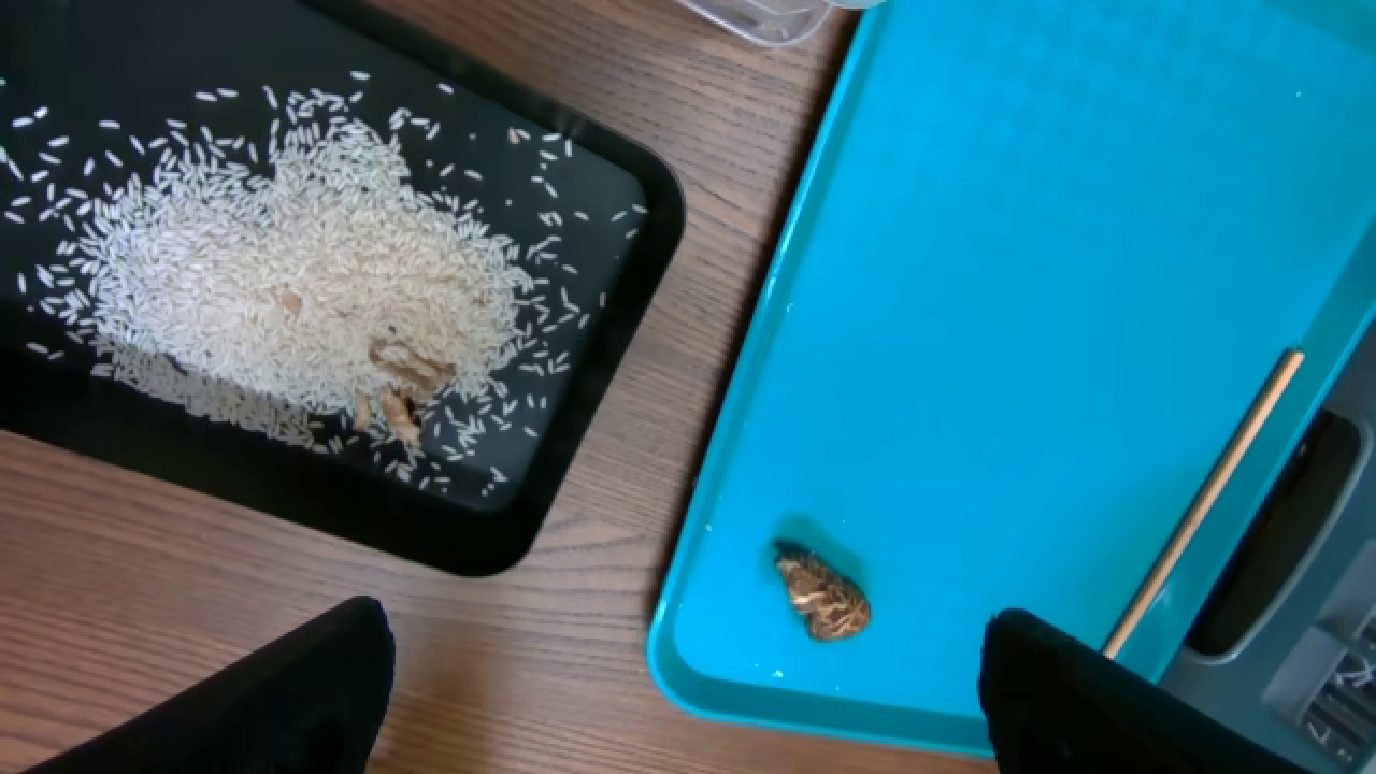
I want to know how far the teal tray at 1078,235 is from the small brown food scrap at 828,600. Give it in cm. The distance is about 20.6 cm.
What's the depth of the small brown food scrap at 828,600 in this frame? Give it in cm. It's roughly 33.1 cm from the lens.
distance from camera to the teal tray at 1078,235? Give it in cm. 32.1 cm from the camera.
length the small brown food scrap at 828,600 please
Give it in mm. I'd put the small brown food scrap at 828,600 at 49 mm.
